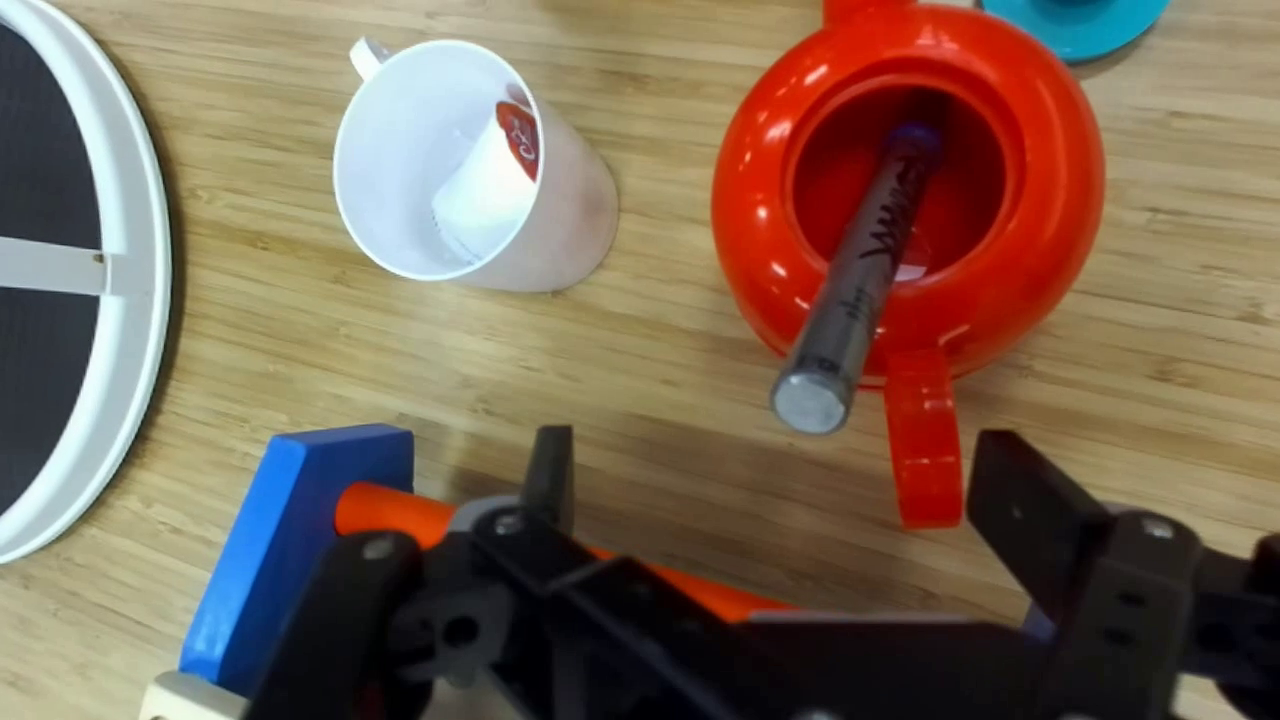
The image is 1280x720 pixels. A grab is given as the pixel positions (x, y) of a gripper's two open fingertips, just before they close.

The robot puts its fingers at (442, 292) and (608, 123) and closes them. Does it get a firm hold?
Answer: Yes

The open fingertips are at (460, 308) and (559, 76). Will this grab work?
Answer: Yes

